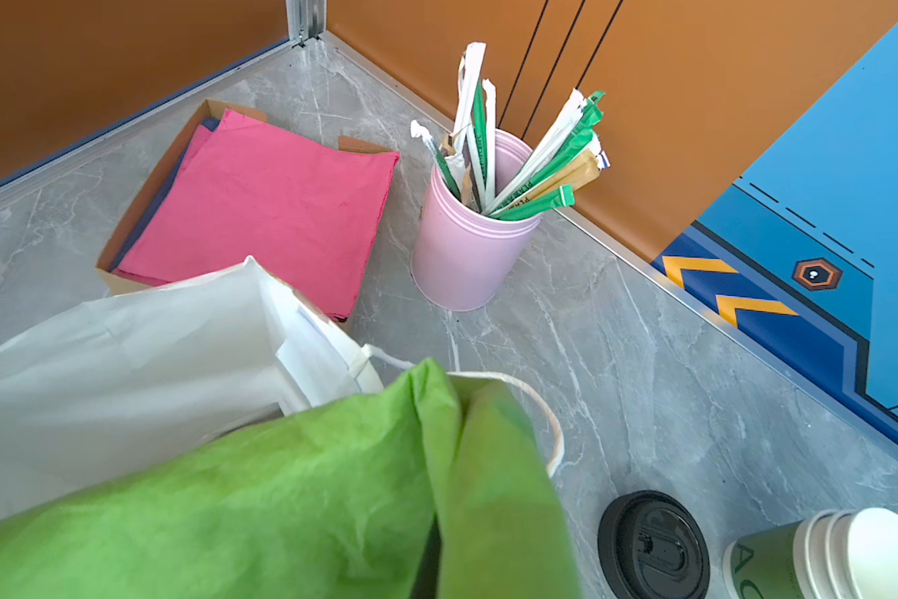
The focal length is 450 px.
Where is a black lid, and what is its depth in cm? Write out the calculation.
Pixel: (652, 552)
Endpoints: (604, 573), (703, 540)
Span in the image = √((703 − 604)² + (573 − 540)²) = 104 px
True span ≈ 8.9 cm
Depth = focal length × true span ÷ span in the image = 450 × 8.9 ÷ 104 = 38.5 cm
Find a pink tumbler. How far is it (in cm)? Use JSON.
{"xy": [469, 247], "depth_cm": 40.4}
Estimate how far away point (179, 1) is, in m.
0.532
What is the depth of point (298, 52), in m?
0.639
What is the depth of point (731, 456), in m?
0.488
